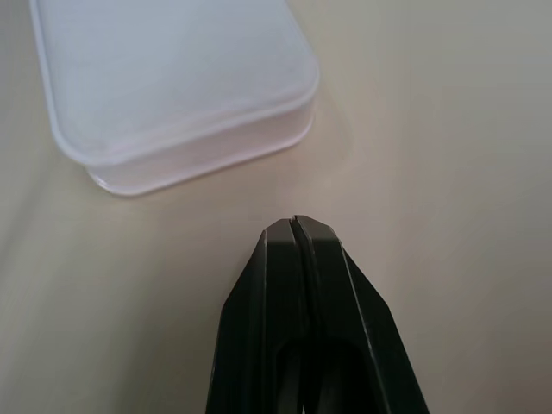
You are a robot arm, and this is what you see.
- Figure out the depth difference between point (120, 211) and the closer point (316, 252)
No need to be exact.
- That's about 4 cm.
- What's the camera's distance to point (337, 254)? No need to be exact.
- Looks like 7 cm.
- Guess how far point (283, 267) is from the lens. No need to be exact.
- The camera is 7 cm from point (283, 267).
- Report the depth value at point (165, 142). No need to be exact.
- Point (165, 142) sits about 10 cm away.
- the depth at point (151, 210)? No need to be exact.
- I'd say 11 cm.
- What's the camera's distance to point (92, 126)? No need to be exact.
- Its depth is about 10 cm.
